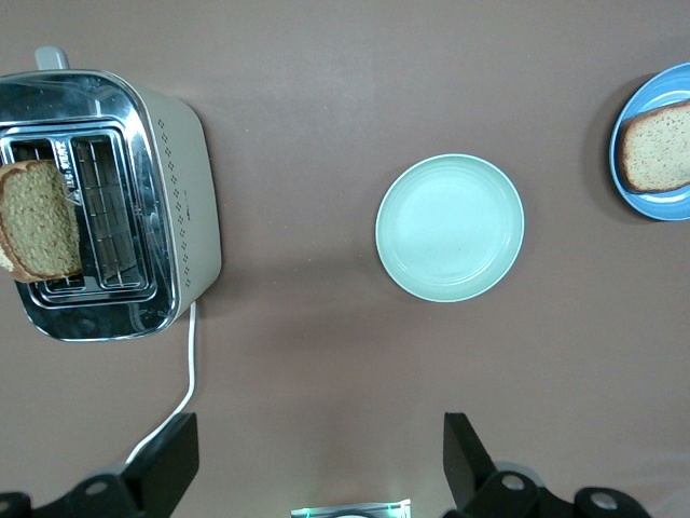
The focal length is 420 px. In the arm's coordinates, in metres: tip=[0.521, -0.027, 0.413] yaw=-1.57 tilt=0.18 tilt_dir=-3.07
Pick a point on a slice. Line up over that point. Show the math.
Slice: at (39, 231)
Where the gripper would land: (336, 228)
Gap right in the image ≈ -0.259 m
Gap up in the image ≈ 0.040 m
Image right, in the arm's axes = (cos(yaw), sin(yaw)) = (cos(-1.57), sin(-1.57)) = (0.001, -1.000)
Image up, in the arm's axes = (-sin(yaw), cos(yaw)) = (1.000, 0.001)
Move = gap right · image right + gap up · image up = -0.259 · (0.001, -1.000) + 0.040 · (1.000, 0.001) = (0.040, 0.259) m
Goal = tip + move = (0.521, -0.027) + (0.040, 0.259) = (0.561, 0.232) m
Length of the move = √(0.040² + 0.259²) = 0.262 m
Lined up to begin with (within 0.02 m)? 0.262 ≥ 0.02, so no
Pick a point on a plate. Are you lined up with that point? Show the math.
Plate: at (451, 216)
Where the gripper would land: (336, 228)
Gap right in the image ≈ 0.156 m
Gap up in the image ≈ 0.014 m
Image right, in the arm's axes = (cos(yaw), sin(yaw)) = (cos(-1.57), sin(-1.57)) = (0.001, -1.000)
Image up, in the arm's axes = (-sin(yaw), cos(yaw)) = (1.000, 0.001)
Move = gap right · image right + gap up · image up = 0.156 · (0.001, -1.000) + 0.014 · (1.000, 0.001) = (0.014, -0.156) m
Goal = tip + move = (0.521, -0.027) + (0.014, -0.156) = (0.535, -0.183) m
Length of the move = √(0.014² + (-0.156)²) = 0.157 m
Lined up (within 0.02 m)? 0.157 ≥ 0.02, so no
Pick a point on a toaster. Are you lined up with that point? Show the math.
Toaster: at (125, 142)
Where the gripper would land: (336, 228)
Gap right in the image ≈ -0.180 m
Gap up in the image ≈ 0.114 m
Image right, in the arm's axes = (cos(yaw), sin(yaw)) = (cos(-1.57), sin(-1.57)) = (0.001, -1.000)
Image up, in the arm's axes = (-sin(yaw), cos(yaw)) = (1.000, 0.001)
Move = gap right · image right + gap up · image up = -0.180 · (0.001, -1.000) + 0.114 · (1.000, 0.001) = (0.114, 0.180) m
Goal = tip + move = (0.521, -0.027) + (0.114, 0.180) = (0.635, 0.153) m
Length of the move = √(0.114² + 0.180²) = 0.213 m
Lined up (within 0.02 m)? 0.213 ≥ 0.02, so no
